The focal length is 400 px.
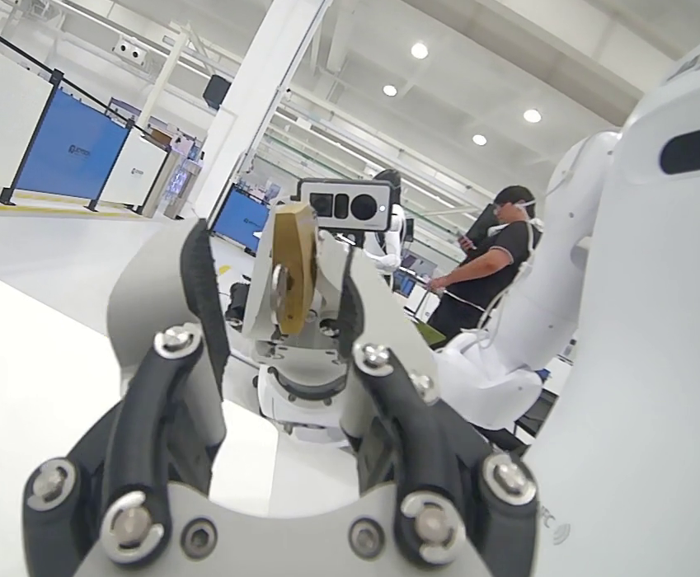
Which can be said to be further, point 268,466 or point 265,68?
point 265,68

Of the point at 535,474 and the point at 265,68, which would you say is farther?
the point at 265,68

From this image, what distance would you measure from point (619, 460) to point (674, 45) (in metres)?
8.558

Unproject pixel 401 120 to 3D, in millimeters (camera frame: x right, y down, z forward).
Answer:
(1064, -3461, 8100)

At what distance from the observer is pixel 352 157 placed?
798.0 centimetres

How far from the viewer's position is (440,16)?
6615mm

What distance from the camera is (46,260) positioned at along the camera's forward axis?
2286 mm

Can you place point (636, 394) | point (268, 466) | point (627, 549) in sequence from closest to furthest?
point (627, 549) < point (636, 394) < point (268, 466)

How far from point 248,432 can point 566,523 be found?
0.503 m

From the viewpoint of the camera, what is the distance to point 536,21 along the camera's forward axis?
19.357 feet

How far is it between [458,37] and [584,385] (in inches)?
309.38

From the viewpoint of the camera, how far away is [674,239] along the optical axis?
24.3cm

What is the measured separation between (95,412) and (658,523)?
1.837 ft

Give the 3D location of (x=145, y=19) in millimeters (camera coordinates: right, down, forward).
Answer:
(-3876, -5170, 6667)

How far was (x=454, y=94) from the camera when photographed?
770.9 cm

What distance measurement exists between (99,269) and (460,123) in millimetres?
7637

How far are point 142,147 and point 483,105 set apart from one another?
6.429 metres

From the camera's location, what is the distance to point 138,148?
4406mm

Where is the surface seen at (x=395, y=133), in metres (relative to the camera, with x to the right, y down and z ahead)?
(0.946, -3.217, 8.140)

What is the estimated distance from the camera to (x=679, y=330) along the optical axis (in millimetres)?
227

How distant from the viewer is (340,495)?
72.55 inches

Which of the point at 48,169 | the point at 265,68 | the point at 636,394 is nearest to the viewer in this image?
the point at 636,394

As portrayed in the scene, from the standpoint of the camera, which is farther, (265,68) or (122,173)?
(265,68)
